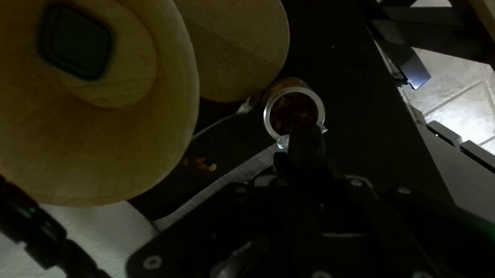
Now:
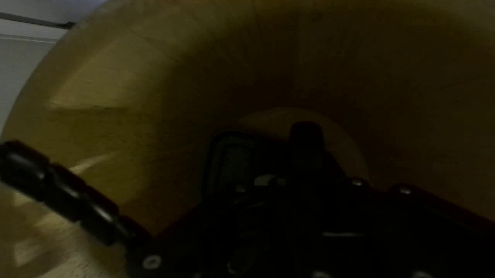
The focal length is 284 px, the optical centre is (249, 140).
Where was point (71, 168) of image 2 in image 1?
out of view
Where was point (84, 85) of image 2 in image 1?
out of view
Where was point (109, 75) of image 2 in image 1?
out of view
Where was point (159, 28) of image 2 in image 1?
out of view
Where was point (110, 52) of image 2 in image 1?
out of view
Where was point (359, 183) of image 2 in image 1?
on the gripper
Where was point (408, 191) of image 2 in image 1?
on the gripper
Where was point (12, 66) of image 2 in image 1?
out of view
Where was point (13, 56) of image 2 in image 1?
out of view
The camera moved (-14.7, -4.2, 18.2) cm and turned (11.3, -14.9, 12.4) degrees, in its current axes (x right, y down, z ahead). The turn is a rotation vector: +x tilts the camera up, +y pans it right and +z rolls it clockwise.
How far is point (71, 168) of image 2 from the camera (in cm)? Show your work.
In image 1: out of view, so can't triangulate
Estimated depth ≈ 16.3 cm
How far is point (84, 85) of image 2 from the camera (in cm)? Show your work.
In image 1: out of view, so can't triangulate
Estimated depth ≈ 13.5 cm
